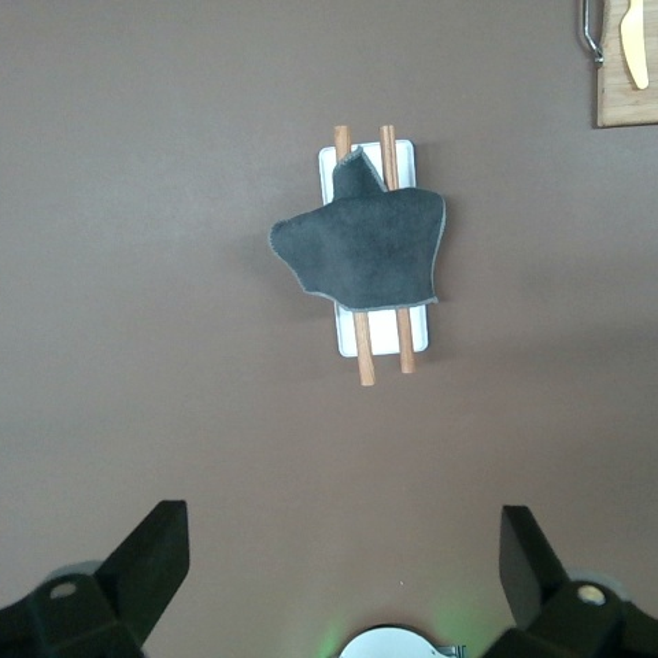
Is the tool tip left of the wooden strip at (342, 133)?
No.
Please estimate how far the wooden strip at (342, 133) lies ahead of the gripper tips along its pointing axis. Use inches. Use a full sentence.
Looking down the gripper's axis, the fingertips are behind the wooden strip at (342, 133) by 12.8in.
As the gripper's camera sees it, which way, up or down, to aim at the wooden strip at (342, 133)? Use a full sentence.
In the wrist camera frame, the gripper points at the wooden strip at (342, 133) by going up.
